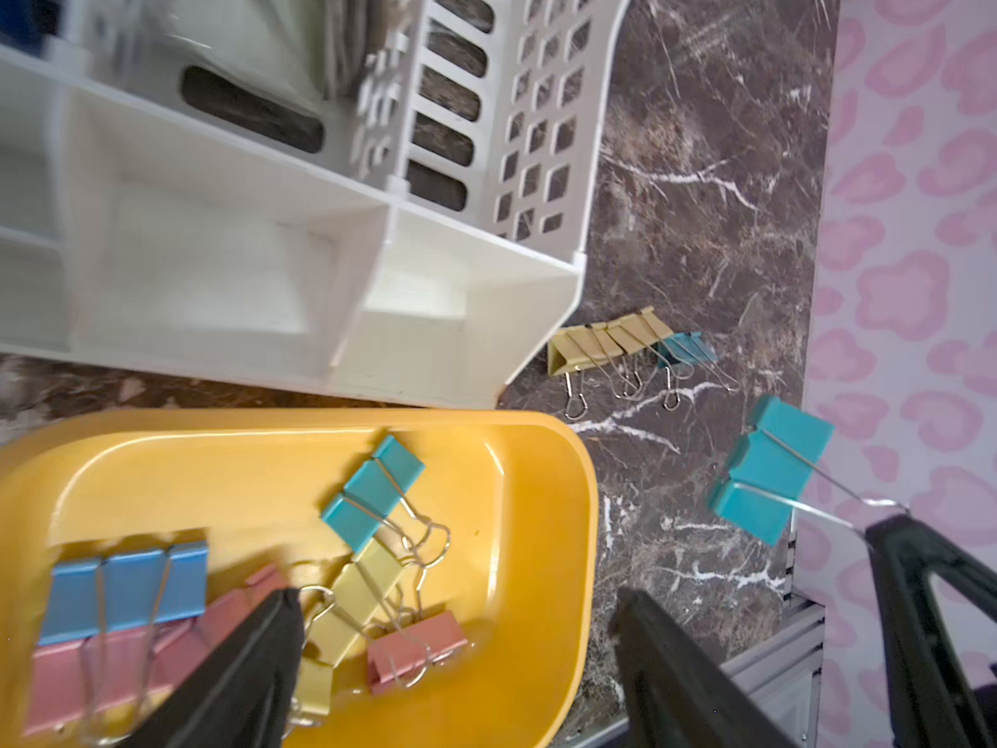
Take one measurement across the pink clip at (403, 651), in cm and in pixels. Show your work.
Real span: about 5.1 cm
Edge pixels: (368, 671), (457, 623)
Apparent span = sqrt((457 - 368)^2 + (671 - 623)^2) = 101 px
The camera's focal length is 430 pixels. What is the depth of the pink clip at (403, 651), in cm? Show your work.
Depth = focal length * real span / apparent span = 430 * 5.1 / 101 = 21.7 cm
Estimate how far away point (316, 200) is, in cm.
14.3
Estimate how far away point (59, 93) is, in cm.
9.6
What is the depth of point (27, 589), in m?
0.157
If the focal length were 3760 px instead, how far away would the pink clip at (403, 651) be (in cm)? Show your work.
Depth = focal length * real span / apparent span = 3760 * 5.1 / 101 = 189.9 cm
